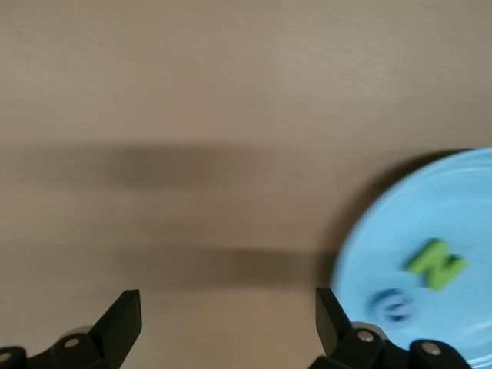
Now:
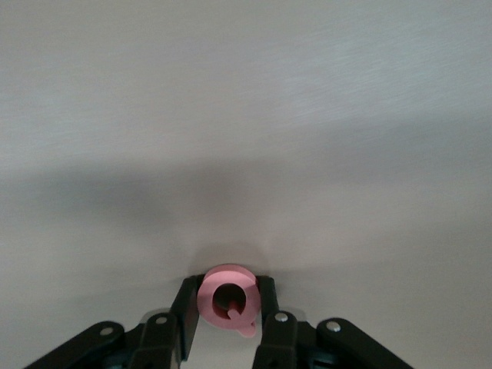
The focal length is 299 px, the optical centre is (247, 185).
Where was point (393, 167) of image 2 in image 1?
[83, 117]
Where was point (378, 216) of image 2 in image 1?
[74, 153]
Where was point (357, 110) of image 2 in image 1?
[54, 70]
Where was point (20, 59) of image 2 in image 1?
out of view
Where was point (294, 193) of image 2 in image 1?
[10, 126]
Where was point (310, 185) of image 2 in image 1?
[23, 122]
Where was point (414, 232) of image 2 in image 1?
[102, 170]
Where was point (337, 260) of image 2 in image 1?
[45, 183]
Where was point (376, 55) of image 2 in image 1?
[67, 30]
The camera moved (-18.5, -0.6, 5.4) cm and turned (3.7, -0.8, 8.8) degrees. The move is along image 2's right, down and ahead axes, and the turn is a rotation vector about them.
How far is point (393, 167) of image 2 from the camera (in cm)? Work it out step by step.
In image 1: (83, 117)
Lens distortion: small
Without the rotation = (83, 117) rotated by (-3.7, 0.8, -8.8) degrees = (83, 162)
Parallax in x = 83 − 393 = -310 px
Pixels from centre = 83 − 247 = -164 px
Depth = (focal length × move right − pixels from centre × move ahead) / parallax = (299 × (-18.5) − (-164) × 5.4) / (-310) = (-5531.5 − (-885.6)) / (-310) = -4645.9 / (-310) = 15.0 cm
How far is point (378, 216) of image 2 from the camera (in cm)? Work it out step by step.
In image 1: (74, 153)
Lens distortion: small
Without the rotation = (74, 153) rotated by (-3.7, 0.8, -8.8) degrees = (78, 199)
Parallax in x = 78 − 378 = -300 px
Pixels from centre = 78 − 247 = -169 px
Depth = (focal length × move right − pixels from centre × move ahead) / parallax = (299 × (-18.5) − (-169) × 5.4) / (-300) = (-5531.5 − (-912.6)) / (-300) = -4618.9 / (-300) = 15.4 cm
